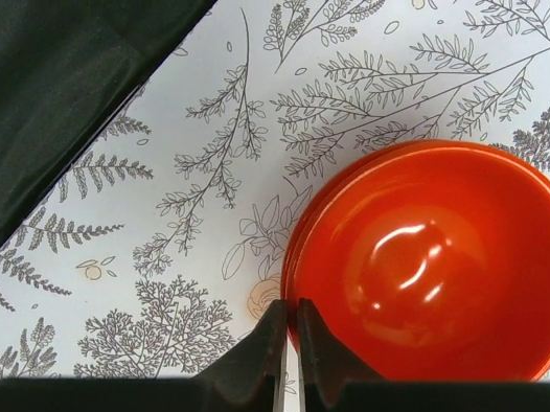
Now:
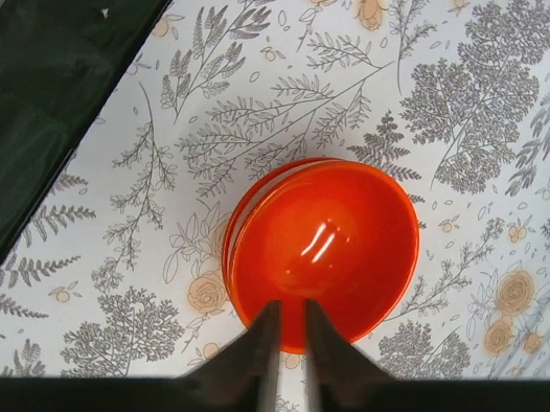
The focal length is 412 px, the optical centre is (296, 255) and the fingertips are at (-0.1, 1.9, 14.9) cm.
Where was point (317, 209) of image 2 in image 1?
[435, 212]
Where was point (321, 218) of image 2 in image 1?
[438, 226]
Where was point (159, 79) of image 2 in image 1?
[268, 9]
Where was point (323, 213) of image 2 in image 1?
[443, 220]
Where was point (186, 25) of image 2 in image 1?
out of view
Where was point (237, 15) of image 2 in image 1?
out of view
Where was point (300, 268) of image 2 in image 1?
[391, 294]
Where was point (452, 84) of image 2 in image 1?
out of view
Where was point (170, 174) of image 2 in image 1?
[258, 138]
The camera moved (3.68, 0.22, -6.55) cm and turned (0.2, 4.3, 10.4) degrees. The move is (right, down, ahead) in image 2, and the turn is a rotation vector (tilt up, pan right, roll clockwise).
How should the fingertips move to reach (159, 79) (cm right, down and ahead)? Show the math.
Same point in image 1: (268, 9)
Lens distortion: small
Without the rotation = (268, 9) rotated by (-0.2, -4.3, -10.4) degrees = (193, 20)
Shift in y = 20 - 79 = -59 px
Pixels from centre = 20 - 255 = -235 px
Depth = (focal length * move down - pixels from centre * move ahead) / shift = (412 * 0.22 - (-235) * (-6.55)) / (-59) = (90.64 - 1539.25) / (-59) = -1448.61 / (-59) = 24.6 cm
Right of the camera = (x - centre x) * depth / focal length = (159 - 296) * 24.6 / 412 = -8.2 cm
Down from the camera = (y - centre y) * depth / focal length = (79 - 255) * 24.6 / 412 = -10.5 cm
Offset = (right, down, depth) - fingertips = (-8.2, -10.5, 24.6) - (-0.1, 1.9, 14.9) = (-8.1, -12.4, 9.7) cm
If I closed now, would that point be between the fingertips? no
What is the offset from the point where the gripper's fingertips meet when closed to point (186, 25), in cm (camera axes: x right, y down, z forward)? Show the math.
Same point in image 1: out of view, so can't triangulate
Depth by eye ≈ 24.2 cm
Right of the camera ≈ -6.5 cm
Down from the camera ≈ -13.7 cm
Offset = (right, down, depth) - fingertips = (-6.5, -13.7, 24.2) - (-0.1, 1.9, 14.9) = (-6.4, -15.6, 9.3) cm
If I closed now, would that point be between the fingertips? no
